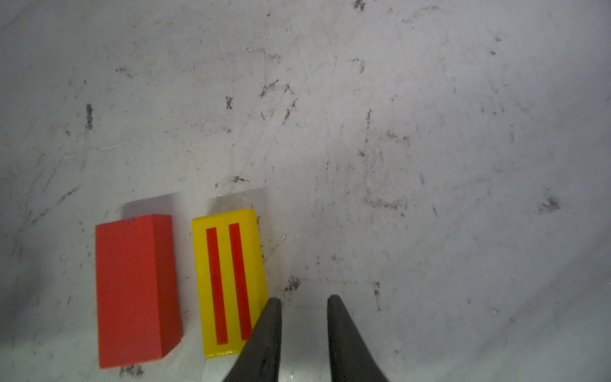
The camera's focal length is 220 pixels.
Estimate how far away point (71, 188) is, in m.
0.122
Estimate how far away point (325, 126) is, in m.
0.120
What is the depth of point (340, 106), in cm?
12.2
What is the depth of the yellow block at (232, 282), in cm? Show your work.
Physical size ≈ 3.0 cm
Edges: (198, 286), (265, 279)
Size in the image = √((265 - 198)² + (286 - 279)²) = 67 px
Distance = focal length · physical size / size in the image = 220 · 3.0 / 67 = 9.9 cm
